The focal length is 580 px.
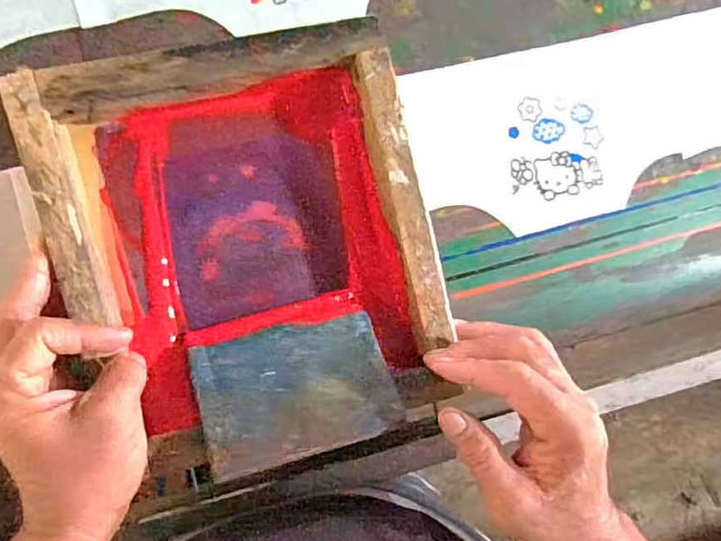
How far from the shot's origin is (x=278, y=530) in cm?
39.1

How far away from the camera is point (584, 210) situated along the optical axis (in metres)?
0.462

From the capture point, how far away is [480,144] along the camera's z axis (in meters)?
0.460

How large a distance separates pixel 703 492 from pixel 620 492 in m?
0.216

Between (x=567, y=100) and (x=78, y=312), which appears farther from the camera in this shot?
(x=567, y=100)

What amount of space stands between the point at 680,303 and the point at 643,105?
0.161 meters

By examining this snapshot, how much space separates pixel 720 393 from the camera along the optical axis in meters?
1.439

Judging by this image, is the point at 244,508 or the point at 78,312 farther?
the point at 244,508

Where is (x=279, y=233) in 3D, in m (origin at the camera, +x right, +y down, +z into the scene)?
(-0.059, -0.025, 0.414)

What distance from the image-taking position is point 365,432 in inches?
13.90

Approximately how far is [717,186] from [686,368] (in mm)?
147

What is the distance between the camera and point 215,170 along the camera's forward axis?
1.324 feet

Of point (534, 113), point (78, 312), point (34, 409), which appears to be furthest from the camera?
point (534, 113)

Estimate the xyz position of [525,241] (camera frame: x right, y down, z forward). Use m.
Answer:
(0.124, -0.020, 0.451)

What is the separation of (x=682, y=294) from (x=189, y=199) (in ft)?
1.297

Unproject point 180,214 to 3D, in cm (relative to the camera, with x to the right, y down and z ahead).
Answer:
(-12.6, -3.7, 40.0)

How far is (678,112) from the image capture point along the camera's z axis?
0.485 metres

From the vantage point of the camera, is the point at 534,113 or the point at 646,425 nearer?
the point at 534,113

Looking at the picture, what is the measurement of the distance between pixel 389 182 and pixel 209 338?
16.3cm

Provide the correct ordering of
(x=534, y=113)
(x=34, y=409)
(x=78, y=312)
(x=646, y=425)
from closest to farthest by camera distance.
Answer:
(x=34, y=409)
(x=78, y=312)
(x=534, y=113)
(x=646, y=425)

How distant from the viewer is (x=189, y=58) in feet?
1.193

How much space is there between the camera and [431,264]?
0.386 metres

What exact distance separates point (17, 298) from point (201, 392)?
123 millimetres
